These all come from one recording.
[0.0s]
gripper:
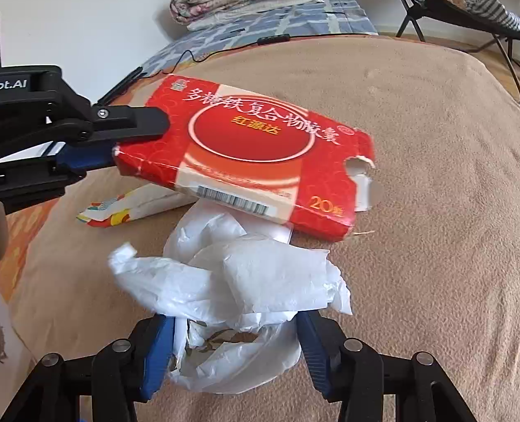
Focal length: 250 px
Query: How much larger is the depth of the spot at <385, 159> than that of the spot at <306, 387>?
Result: About 7.0 cm further away.
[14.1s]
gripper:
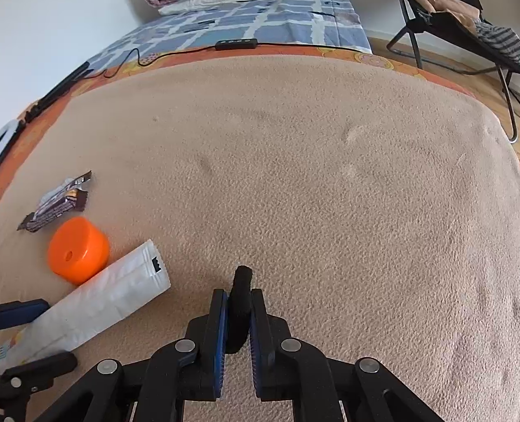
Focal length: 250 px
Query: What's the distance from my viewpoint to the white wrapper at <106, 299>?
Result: It's about 12.1 cm away.
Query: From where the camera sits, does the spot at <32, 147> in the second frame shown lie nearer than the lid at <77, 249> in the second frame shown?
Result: Nope.
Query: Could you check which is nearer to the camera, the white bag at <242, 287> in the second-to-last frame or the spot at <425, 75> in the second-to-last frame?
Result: I'd say the white bag at <242, 287> in the second-to-last frame.
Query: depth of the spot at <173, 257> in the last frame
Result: Its depth is about 14.5 cm.
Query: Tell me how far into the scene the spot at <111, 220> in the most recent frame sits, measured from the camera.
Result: The camera is 16.7 cm from the spot at <111, 220> in the most recent frame.
